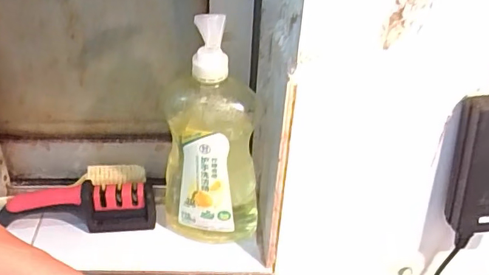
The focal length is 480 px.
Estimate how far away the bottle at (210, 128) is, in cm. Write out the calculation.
Edge pixels: (208, 14), (211, 242)
Real size ≈ 24.9 cm
Apparent size = √((211 − 208)² + (242 − 14)²) = 228 px
Depth = focal length × real size / apparent size = 480 × 24.9 / 228 = 52.4 cm
